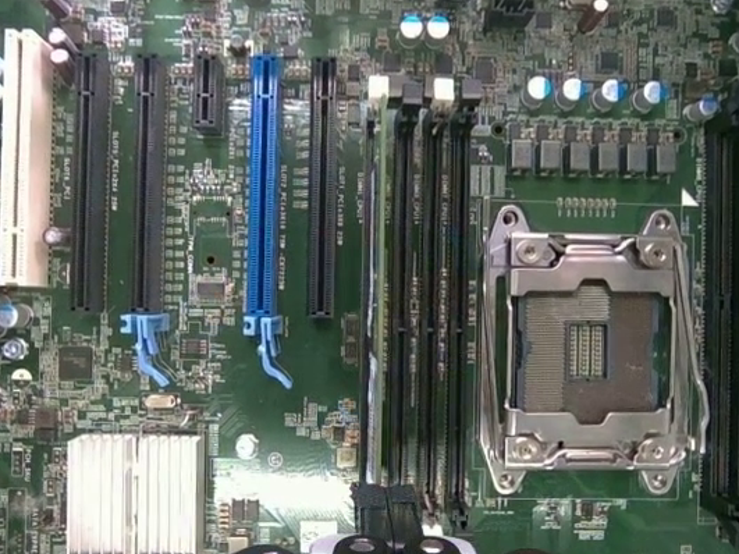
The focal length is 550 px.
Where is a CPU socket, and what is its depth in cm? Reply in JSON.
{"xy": [585, 333], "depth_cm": 19.6}
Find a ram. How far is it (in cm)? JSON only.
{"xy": [370, 306], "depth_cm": 19.6}
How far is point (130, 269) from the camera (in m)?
0.195
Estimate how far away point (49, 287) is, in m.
0.195
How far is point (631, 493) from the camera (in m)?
0.198
